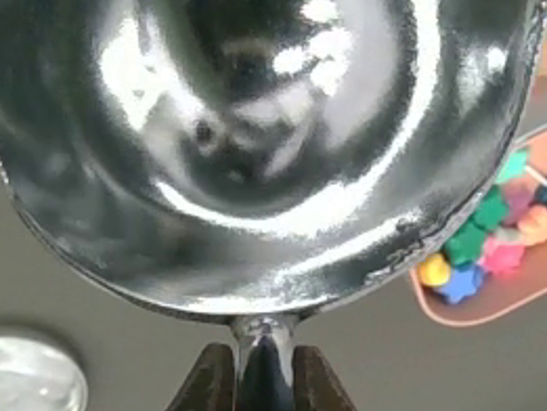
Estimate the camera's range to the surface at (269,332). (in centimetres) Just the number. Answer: 11.7
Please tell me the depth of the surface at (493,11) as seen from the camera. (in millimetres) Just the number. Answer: 103
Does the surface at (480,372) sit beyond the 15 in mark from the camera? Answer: yes
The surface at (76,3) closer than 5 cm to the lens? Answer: no
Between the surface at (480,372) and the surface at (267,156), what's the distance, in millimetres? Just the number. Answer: 445
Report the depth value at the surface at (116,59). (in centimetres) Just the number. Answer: 10.2
